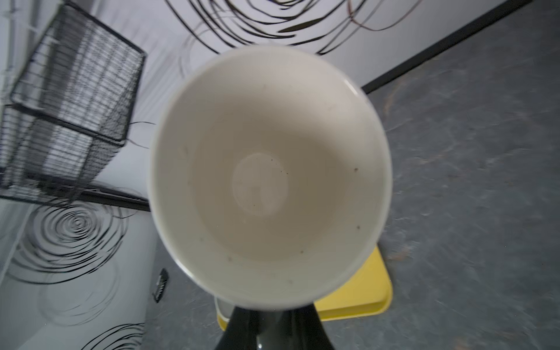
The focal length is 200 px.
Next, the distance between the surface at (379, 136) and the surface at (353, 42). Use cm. The segment joining the surface at (379, 136) and the surface at (353, 42) has a length of 35.2 cm.
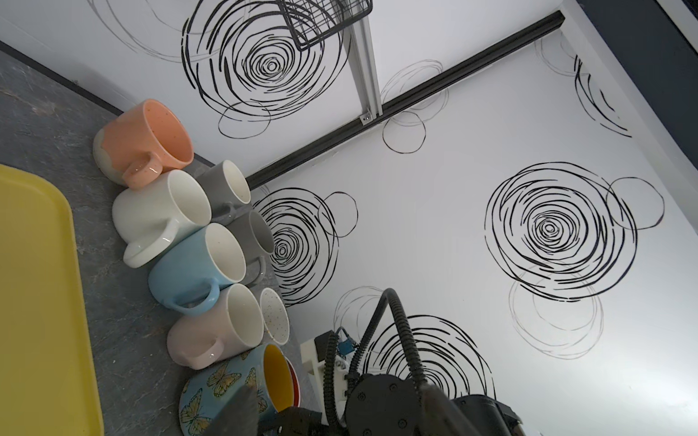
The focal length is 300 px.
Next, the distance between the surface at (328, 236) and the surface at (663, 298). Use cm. The segment joining the surface at (328, 236) and the surface at (663, 298) has a length of 77.7 cm.
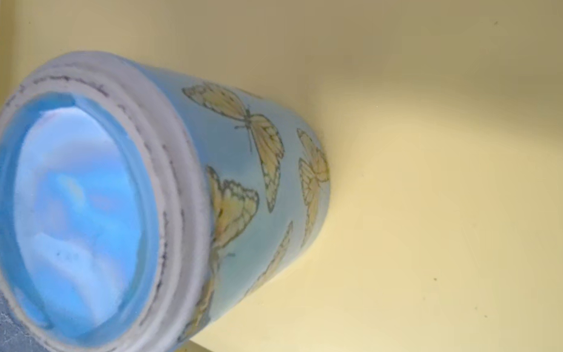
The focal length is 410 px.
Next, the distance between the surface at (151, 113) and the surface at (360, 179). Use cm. The segment joining the surface at (151, 113) and the surface at (360, 179) has a length of 11.7 cm.
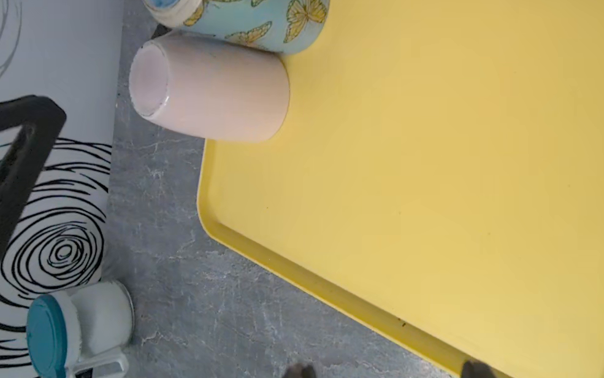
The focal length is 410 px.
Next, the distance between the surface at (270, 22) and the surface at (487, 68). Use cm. The segment joining the surface at (270, 22) and the surface at (487, 68) has a length of 16.0 cm.
